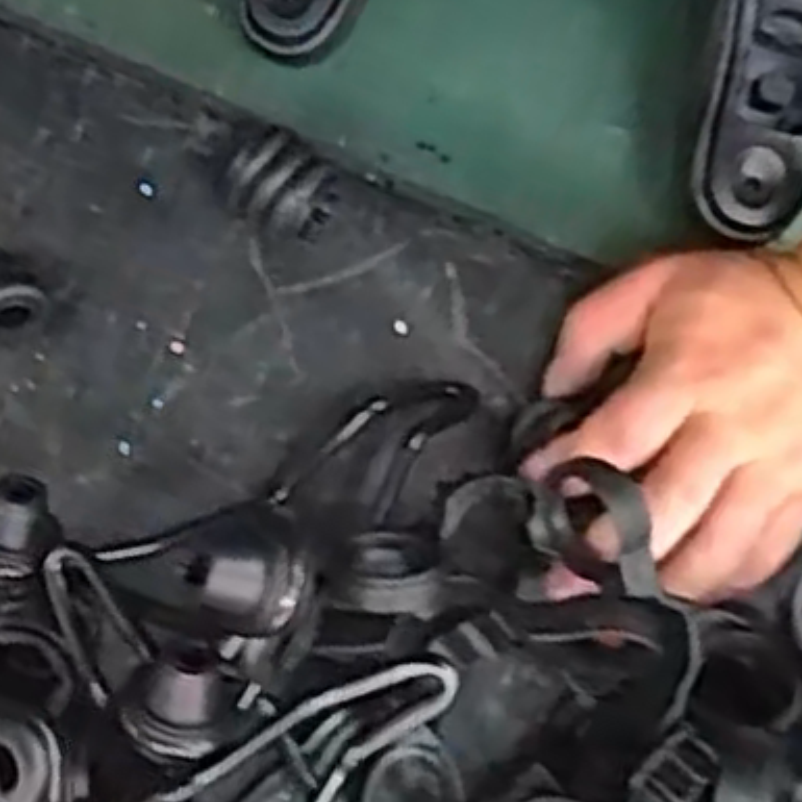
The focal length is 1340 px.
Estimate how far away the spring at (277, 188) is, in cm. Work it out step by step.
Edges: (221, 181), (333, 181)
True size ≈ 4.4 cm
Size in the image = 333 - 221 = 112 px
Depth = focal length · true size / size in the image = 1340 · 4.4 / 112 = 52.6 cm
